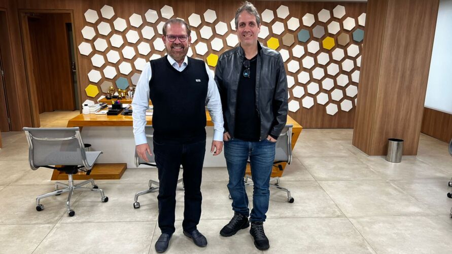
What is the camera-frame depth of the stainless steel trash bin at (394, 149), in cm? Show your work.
Opposite edges: (396, 138), (393, 162)
Real size parallel to the image plane ≈ 34.5 cm
Apparent size = √((396 − 393)² + (162 − 138)²) = 24 px
Focal length ≈ 320 px
Depth = focal length × real size ÷ apparent size = 320 × 34.5 ÷ 24 = 460.0 cm
